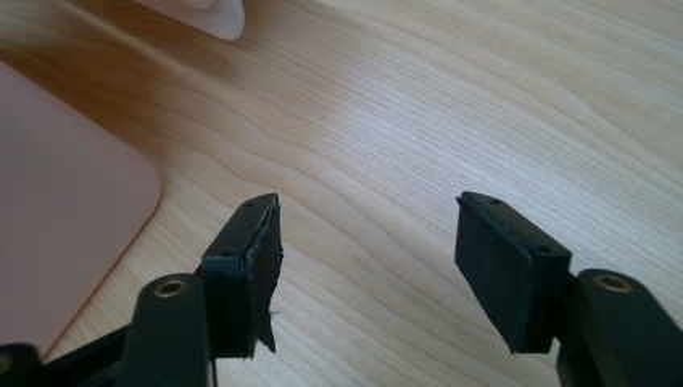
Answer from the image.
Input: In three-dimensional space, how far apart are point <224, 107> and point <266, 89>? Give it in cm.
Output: 2.5
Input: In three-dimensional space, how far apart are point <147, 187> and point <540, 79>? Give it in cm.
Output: 20.0
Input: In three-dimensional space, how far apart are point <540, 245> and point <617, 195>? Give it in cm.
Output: 11.0
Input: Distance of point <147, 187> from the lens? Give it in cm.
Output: 17.1
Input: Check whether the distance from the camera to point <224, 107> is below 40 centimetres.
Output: yes
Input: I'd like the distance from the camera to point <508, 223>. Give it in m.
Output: 0.081
